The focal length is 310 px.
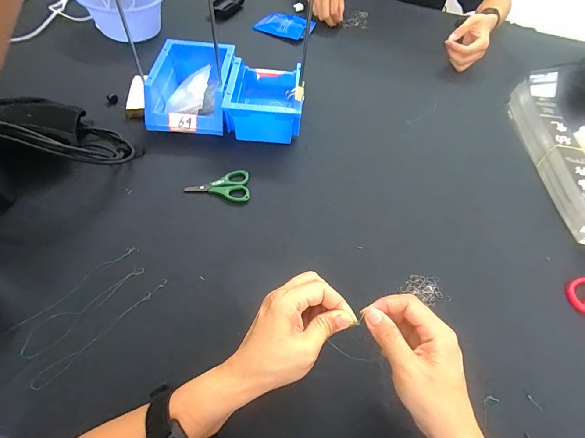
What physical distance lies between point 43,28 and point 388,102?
0.748 metres

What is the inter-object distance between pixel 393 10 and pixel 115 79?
2.566 ft

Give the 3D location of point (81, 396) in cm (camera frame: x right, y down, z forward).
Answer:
(-21.5, 18.1, 32.7)

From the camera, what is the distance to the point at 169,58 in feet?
1.860

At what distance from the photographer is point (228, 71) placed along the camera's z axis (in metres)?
0.538

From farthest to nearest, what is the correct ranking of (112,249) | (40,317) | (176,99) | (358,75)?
1. (358,75)
2. (176,99)
3. (112,249)
4. (40,317)

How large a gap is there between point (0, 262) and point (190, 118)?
321mm

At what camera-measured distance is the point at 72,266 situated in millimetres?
413

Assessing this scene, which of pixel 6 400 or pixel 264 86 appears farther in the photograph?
pixel 264 86

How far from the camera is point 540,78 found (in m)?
0.605

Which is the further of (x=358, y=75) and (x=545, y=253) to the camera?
(x=358, y=75)

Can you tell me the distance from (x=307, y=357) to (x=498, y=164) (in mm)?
456

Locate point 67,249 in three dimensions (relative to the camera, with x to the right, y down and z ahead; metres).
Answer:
(-0.299, 0.040, 0.428)

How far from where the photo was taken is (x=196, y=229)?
0.454m

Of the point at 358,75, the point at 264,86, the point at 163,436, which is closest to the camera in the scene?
the point at 163,436

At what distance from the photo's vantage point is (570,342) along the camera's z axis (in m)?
0.386

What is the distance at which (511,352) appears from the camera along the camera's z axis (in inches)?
15.67

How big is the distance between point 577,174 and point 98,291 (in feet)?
2.383

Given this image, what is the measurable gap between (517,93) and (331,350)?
2.124 ft

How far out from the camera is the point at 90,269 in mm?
410

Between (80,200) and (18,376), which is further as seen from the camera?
(80,200)

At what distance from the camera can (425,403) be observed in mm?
241

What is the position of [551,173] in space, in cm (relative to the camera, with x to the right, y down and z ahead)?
(43.6, -7.6, 50.9)
